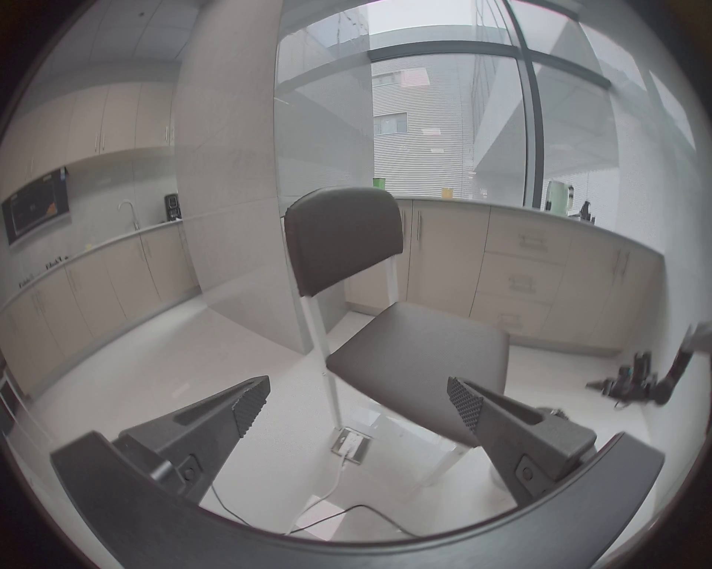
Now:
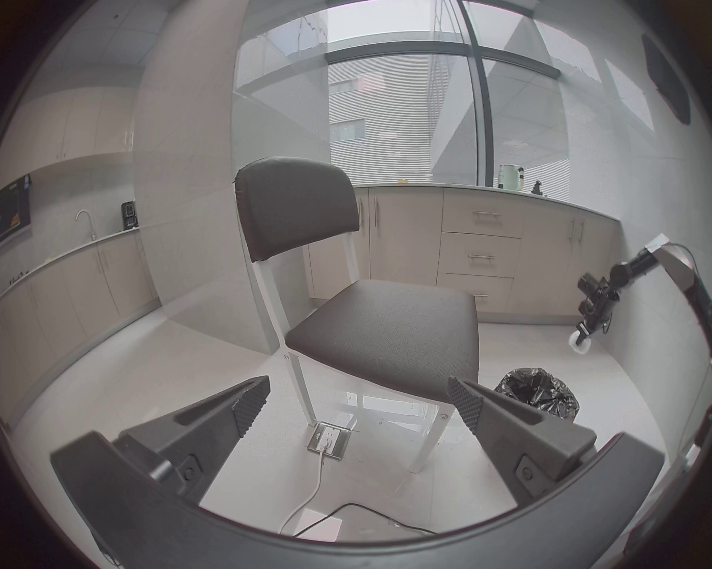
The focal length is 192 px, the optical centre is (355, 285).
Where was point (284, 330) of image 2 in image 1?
[324, 351]
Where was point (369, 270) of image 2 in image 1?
[407, 283]
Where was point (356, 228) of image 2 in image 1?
[400, 251]
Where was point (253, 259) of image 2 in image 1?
[301, 293]
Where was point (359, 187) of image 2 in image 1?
[403, 198]
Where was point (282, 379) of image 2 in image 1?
[314, 381]
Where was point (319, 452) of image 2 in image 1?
[341, 455]
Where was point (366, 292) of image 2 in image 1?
[404, 321]
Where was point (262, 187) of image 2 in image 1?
[312, 227]
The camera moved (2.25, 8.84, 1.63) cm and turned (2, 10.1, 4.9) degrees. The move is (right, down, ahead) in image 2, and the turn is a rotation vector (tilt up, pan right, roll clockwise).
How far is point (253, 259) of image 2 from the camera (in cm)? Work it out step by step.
Match in image 1: (301, 293)
Lens distortion: too large to triangulate
Depth ≈ 31.8 cm
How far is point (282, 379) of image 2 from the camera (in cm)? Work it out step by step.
Match in image 1: (314, 381)
Lens distortion: too large to triangulate
Depth ≈ 76.3 cm
